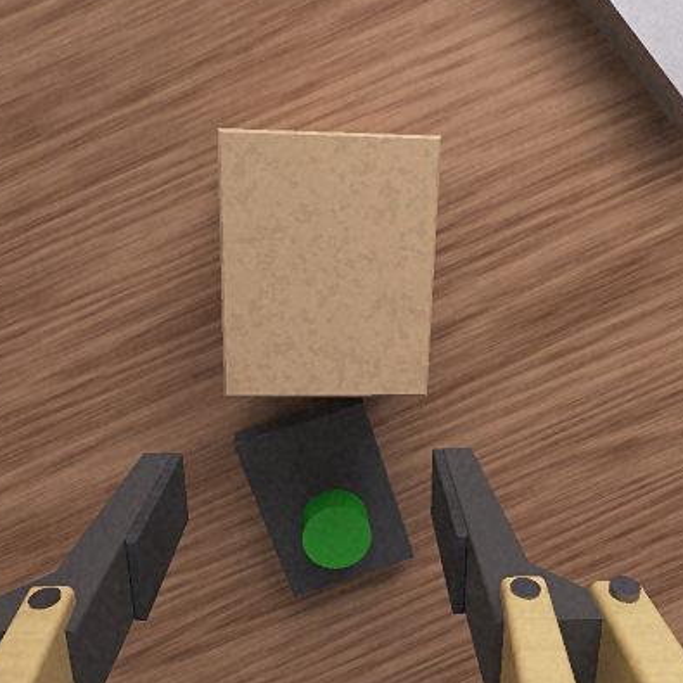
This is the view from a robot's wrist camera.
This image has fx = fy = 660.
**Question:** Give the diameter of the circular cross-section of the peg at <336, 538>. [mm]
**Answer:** 23 millimetres

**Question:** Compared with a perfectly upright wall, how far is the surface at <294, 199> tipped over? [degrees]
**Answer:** 90°

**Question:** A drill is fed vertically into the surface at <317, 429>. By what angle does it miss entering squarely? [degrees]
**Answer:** 1°

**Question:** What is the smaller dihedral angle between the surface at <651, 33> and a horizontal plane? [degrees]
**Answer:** 1°

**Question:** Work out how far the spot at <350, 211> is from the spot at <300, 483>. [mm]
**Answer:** 105 millimetres

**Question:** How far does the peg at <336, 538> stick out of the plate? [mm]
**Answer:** 12 millimetres

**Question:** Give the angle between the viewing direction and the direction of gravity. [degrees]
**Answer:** 15°

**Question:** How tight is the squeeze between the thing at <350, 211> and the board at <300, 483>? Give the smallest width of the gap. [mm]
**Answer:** 16 millimetres

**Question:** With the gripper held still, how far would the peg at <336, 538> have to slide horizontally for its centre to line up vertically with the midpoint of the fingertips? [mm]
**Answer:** 51 millimetres

